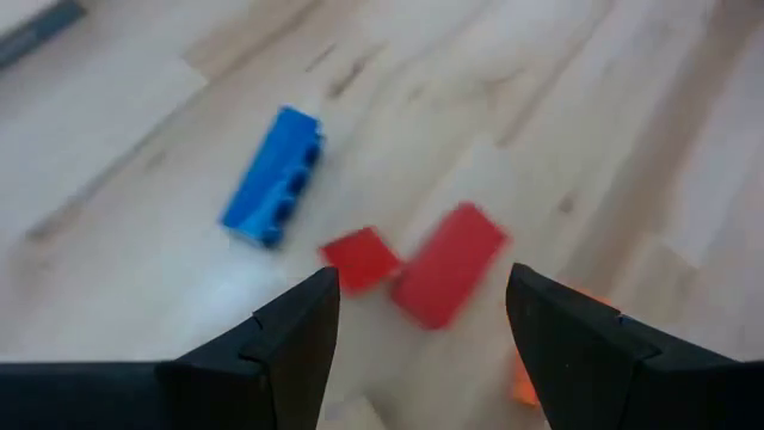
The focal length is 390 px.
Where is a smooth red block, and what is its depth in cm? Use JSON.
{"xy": [447, 269], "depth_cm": 18.9}
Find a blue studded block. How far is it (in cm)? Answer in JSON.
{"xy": [277, 177], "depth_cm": 17.6}
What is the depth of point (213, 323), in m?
0.186
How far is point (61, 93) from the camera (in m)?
0.193
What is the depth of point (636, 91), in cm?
28.7
